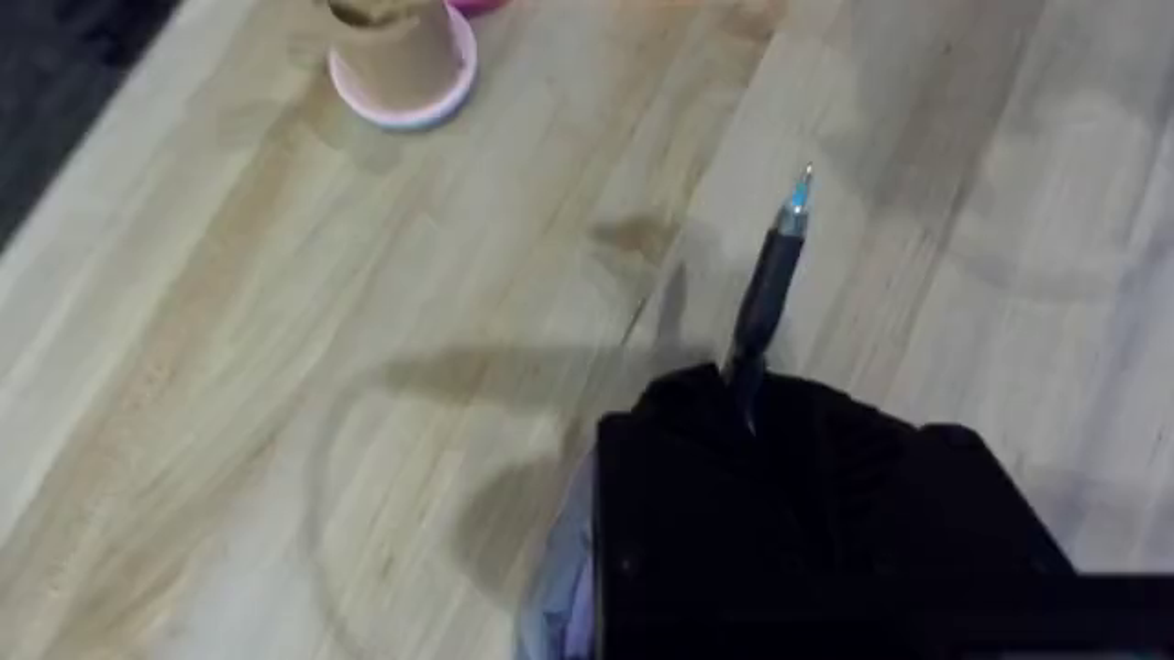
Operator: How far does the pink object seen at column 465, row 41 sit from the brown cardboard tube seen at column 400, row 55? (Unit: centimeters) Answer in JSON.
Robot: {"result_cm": 6}
